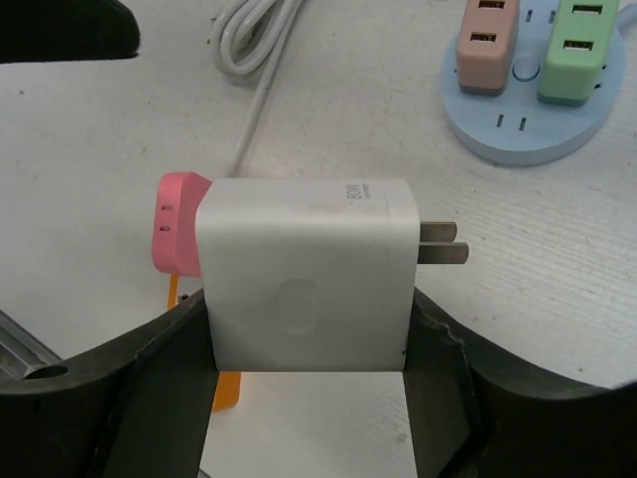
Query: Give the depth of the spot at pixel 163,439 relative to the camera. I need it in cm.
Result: It's roughly 8.9 centimetres from the lens.
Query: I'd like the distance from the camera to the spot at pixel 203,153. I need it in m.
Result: About 0.379 metres.
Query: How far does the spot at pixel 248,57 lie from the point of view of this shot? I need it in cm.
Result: It's 35.2 centimetres away.
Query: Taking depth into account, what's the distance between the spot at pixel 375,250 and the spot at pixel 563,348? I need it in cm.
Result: Roughly 20.1 centimetres.
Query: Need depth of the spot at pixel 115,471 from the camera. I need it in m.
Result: 0.071 metres, roughly.
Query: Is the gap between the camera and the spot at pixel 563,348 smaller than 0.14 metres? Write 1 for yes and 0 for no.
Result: 0
